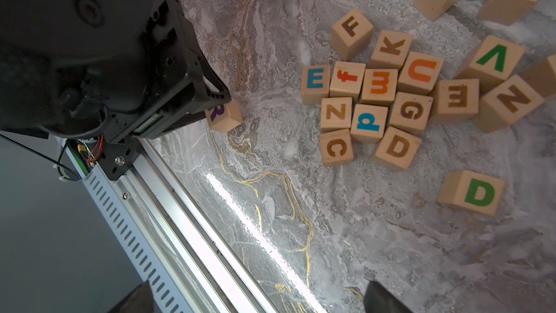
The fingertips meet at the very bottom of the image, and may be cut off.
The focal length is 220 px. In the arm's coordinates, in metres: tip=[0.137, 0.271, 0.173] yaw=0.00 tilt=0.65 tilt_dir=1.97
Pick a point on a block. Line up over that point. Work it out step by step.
Block: at (471, 190)
Spot straight below the gripper: (295, 238)
Offset right in the image ≈ 0.152 m
Offset up in the image ≈ 0.048 m
Image right, in the arm's axes = (cos(yaw), sin(yaw)) = (cos(0.00), sin(0.00)) = (1.000, 0.000)
Image up, in the arm's axes = (-sin(yaw), cos(yaw)) = (0.000, 1.000)
Move = offset right × image right + offset up × image up = 0.152 × (1.000, 0.000) + 0.048 × (0.000, 1.000) = (0.152, 0.048) m
Target = tip + move = (0.137, 0.271) + (0.152, 0.048) = (0.289, 0.319) m
Distance to move = √(0.152² + 0.048²) = 0.159 m
Lined up to begin with (within 0.02 m)? 0.159 ≥ 0.02, so no
